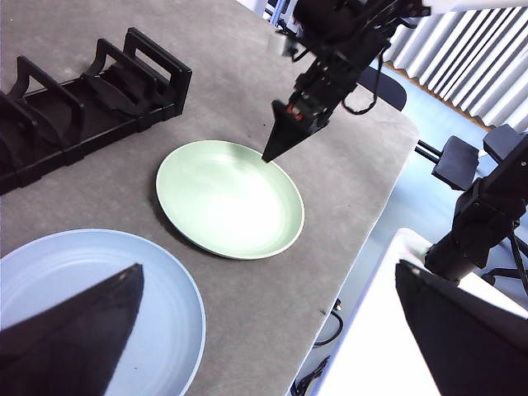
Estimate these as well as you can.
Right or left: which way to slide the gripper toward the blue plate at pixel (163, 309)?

Looks like left.

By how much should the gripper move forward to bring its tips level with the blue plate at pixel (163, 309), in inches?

I'd say 7.9 inches.

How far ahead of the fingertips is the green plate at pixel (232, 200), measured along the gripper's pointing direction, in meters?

0.364 meters forward.

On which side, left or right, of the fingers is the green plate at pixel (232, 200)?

I'm going with left.

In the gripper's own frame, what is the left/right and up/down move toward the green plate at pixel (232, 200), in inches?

Move 2.1 inches left and 4.4 inches down.

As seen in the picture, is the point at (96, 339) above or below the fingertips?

The point at (96, 339) appears below the fingertips in the picture.

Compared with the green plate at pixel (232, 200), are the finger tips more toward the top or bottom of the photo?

The finger tips are nearer the bottom of the photo than the green plate at pixel (232, 200).

